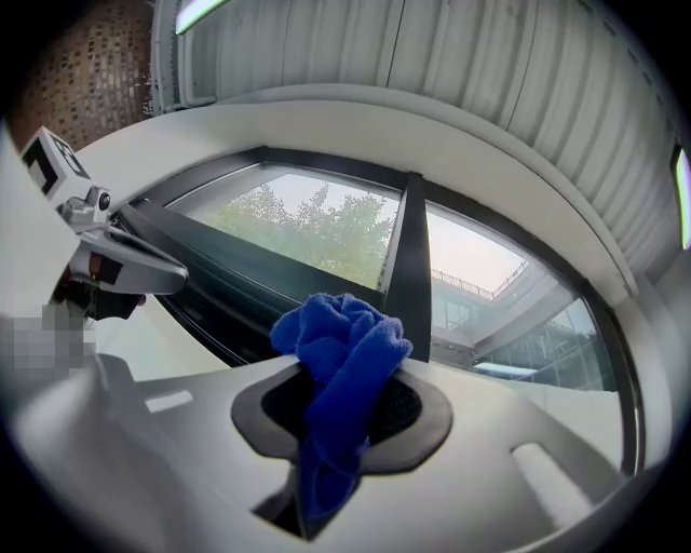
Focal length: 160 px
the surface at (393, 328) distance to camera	8.0 centimeters
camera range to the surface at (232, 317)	14.7 centimeters
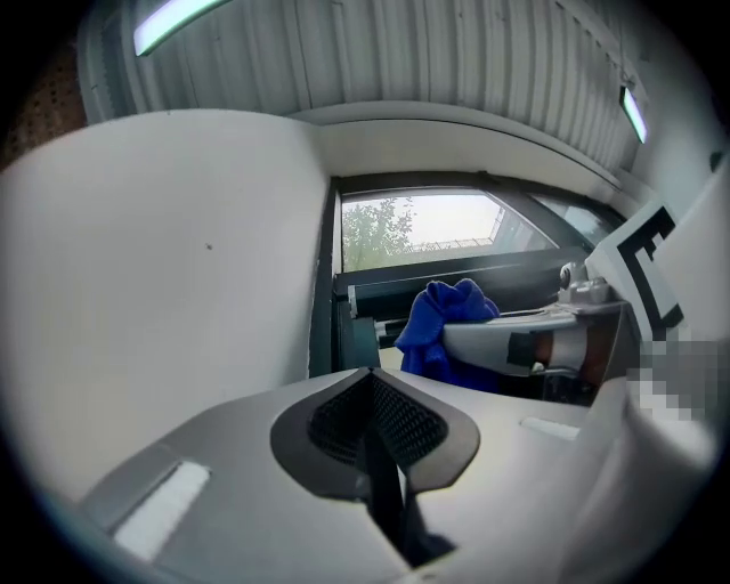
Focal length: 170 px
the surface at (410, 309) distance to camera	26.8 centimeters
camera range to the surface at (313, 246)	34.1 centimeters
